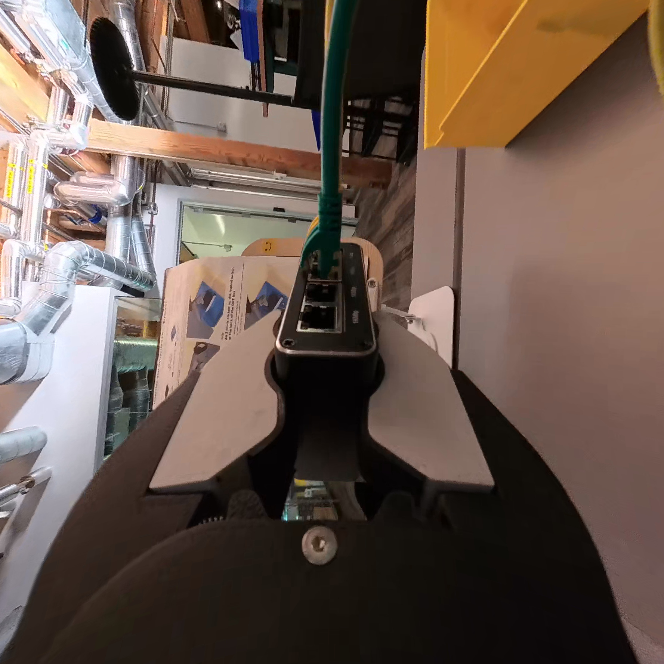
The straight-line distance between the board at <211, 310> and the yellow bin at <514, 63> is 47.5 centimetres.
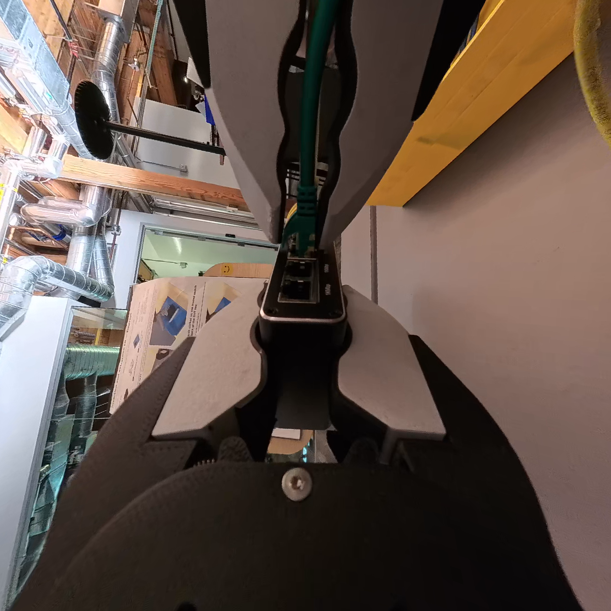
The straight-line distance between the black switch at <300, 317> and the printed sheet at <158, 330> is 51.5 centimetres.
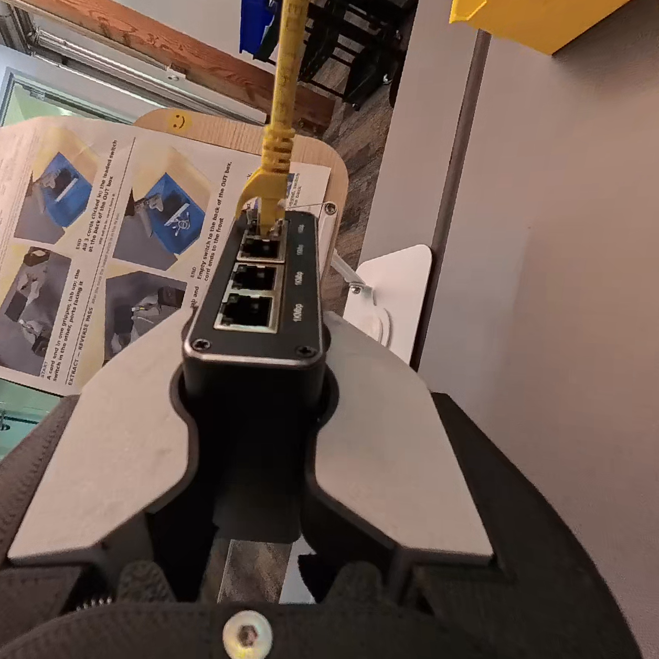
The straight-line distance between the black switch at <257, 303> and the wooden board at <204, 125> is 40.7 centimetres.
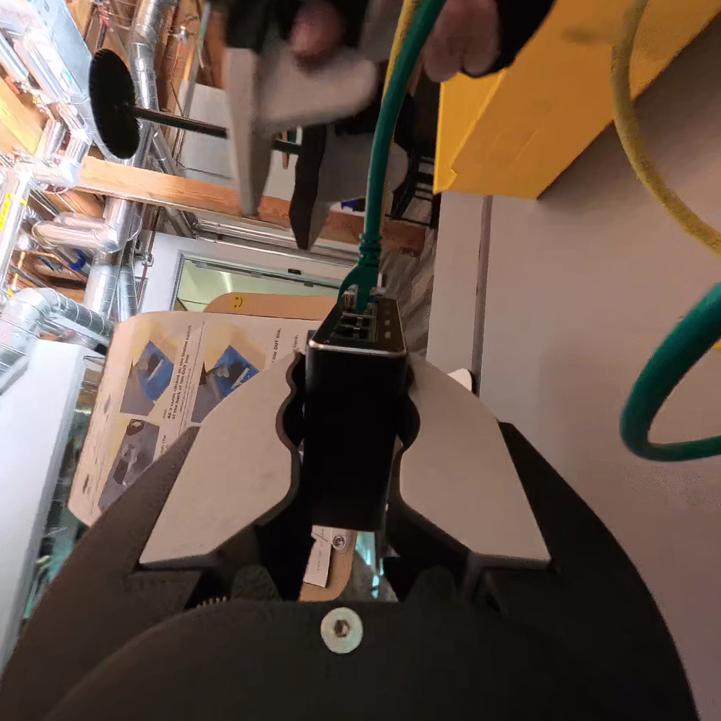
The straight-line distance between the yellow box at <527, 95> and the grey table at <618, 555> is 31.0 centimetres.
